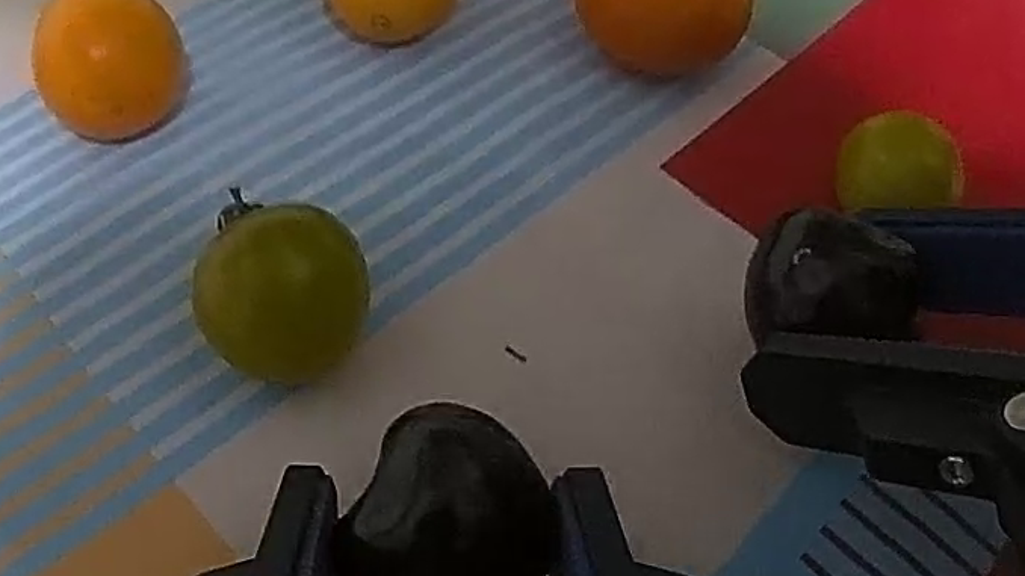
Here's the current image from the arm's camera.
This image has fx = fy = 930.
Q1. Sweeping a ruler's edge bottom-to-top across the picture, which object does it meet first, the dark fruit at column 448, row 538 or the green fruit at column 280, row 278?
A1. The dark fruit.

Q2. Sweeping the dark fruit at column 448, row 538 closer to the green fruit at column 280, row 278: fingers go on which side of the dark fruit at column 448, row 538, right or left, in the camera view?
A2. Right.

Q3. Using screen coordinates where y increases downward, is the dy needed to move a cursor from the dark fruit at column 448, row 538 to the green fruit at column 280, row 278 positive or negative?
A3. Negative.

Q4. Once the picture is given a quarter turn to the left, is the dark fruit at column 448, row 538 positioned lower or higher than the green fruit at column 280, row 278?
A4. Higher.

